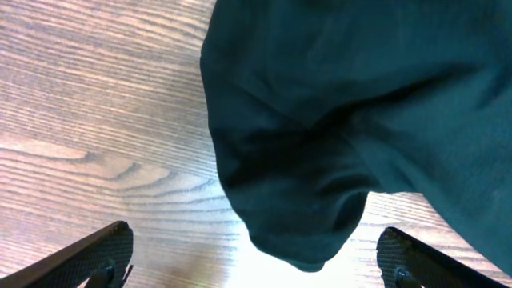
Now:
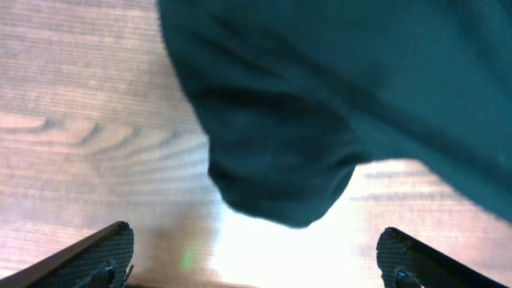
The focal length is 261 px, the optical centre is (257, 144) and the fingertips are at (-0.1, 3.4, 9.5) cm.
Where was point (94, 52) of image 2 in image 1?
[146, 100]
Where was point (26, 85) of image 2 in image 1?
[74, 121]
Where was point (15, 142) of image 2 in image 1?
[53, 170]
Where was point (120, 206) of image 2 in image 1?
[142, 240]
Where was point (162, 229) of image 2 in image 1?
[179, 267]
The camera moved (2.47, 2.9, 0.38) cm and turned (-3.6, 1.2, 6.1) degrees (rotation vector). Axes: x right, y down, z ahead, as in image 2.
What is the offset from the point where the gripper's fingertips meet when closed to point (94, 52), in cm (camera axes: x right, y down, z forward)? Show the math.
In image 1: (146, 100)
Lens distortion: small
Corrected for the turn = (146, 100) rotated by (3.6, -1.2, -6.1) degrees = (133, 95)
Disparity in y = 95 - 52 = 43 px
Pixels from centre = 95 - 144 = -49 px
Depth = (focal length · move down - pixels from centre · move ahead) / disparity = (261 · 2.9 - (-49) · 0.38) / 43 = (756.9 - (-18.62)) / 43 = 775.52 / 43 = 18.0 cm
Right of the camera ≈ -11.4 cm
Down from the camera ≈ -6.5 cm
From the fingertips = (right, down, depth) - fingertips = (-11.4, -6.5, 18.0) - (-0.1, 3.4, 9.5) = (-11.3, -9.9, 8.5) cm
Would the fingertips close on that exact spot? no
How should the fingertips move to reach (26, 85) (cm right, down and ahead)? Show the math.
In image 1: (74, 121)
Lens distortion: small
Corrected for the turn = (74, 121) rotated by (3.6, -1.2, -6.1) degrees = (62, 124)
Disparity in y = 124 - 85 = 39 px
Pixels from centre = 124 - 144 = -20 px
Depth = (focal length · move down - pixels from centre · move ahead) / disparity = (261 · 2.9 - (-20) · 0.38) / 39 = (756.9 - (-7.6)) / 39 = 764.5 / 39 = 19.6 cm
Right of the camera ≈ -17.6 cm
Down from the camera ≈ -4.5 cm
From the fingertips = (right, down, depth) - fingertips = (-17.6, -4.5, 19.6) - (-0.1, 3.4, 9.5) = (-17.5, -7.9, 10.1) cm
Would the fingertips close on that exact spot? no
